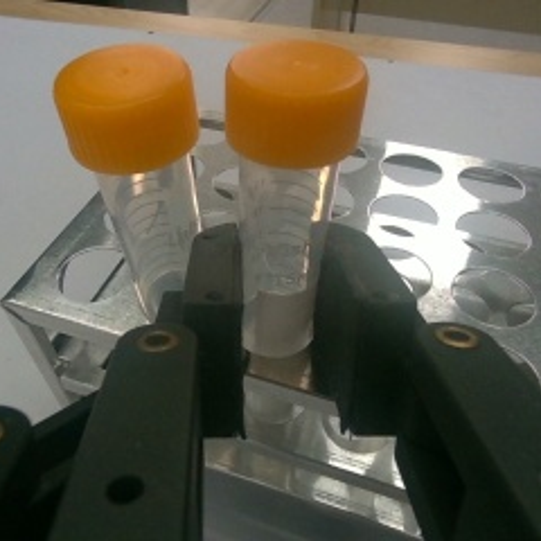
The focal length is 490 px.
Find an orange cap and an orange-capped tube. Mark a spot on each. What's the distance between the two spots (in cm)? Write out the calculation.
Orange cap: at (125, 104), depth ≈ 6.7 cm
Orange-capped tube: at (298, 82), depth ≈ 5.9 cm
Offset in the image plane ≈ 2.3 cm
Depth offset = 6.7 - 5.9 = 0.8 cm
Straight-line distance = √(offset in the image plane² + depth offset²) = √(2.3² + 0.8²) = 2.4 cm
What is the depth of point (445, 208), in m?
0.138
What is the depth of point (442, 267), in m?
0.121
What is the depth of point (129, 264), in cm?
8.8
